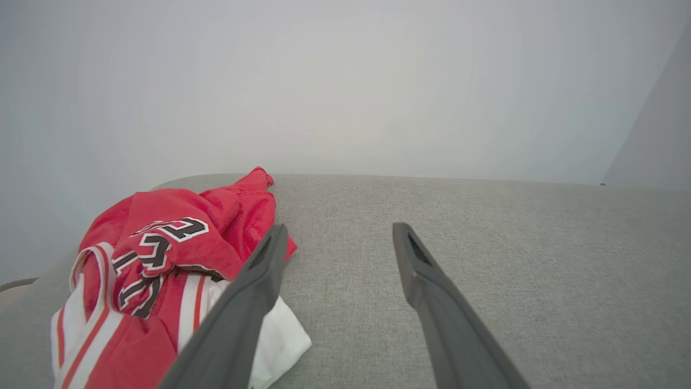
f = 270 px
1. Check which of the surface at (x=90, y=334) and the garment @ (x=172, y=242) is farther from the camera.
garment @ (x=172, y=242)
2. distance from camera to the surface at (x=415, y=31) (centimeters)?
48.0
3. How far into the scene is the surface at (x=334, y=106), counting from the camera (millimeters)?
555
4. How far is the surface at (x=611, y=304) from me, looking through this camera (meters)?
0.218
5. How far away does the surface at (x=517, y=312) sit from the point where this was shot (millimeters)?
214
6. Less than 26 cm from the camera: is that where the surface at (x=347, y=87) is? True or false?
False.
